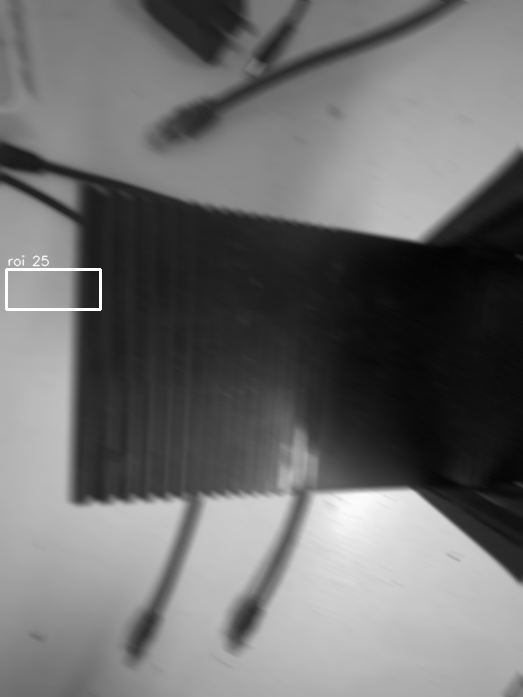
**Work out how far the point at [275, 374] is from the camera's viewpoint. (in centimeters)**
6.8 centimetres

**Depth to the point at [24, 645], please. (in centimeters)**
22.2 centimetres

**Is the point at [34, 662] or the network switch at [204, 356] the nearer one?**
the network switch at [204, 356]

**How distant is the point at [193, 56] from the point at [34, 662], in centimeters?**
47.3 centimetres

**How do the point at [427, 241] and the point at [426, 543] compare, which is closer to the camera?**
the point at [427, 241]

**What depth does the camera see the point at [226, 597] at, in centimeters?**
21.8 centimetres

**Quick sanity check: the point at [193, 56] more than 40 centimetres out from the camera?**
no

